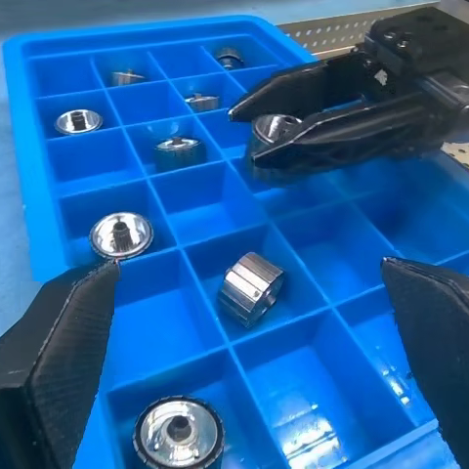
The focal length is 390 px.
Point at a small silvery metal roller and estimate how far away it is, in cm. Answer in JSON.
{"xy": [252, 282], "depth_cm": 19.6}
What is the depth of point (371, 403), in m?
0.170
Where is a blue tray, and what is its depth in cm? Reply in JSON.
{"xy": [311, 388], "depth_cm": 18.9}
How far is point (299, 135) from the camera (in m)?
0.171
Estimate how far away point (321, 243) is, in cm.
24.4
